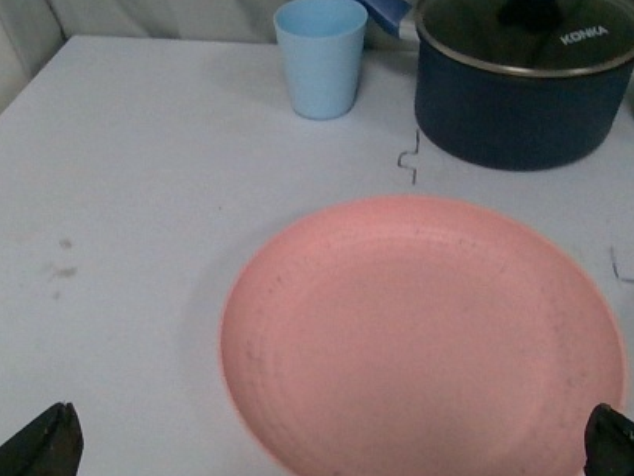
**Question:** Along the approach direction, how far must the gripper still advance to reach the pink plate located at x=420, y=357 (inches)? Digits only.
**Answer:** 8.9

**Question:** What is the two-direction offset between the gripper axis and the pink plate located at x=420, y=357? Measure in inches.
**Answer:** right: 3.4, then down: 6.4

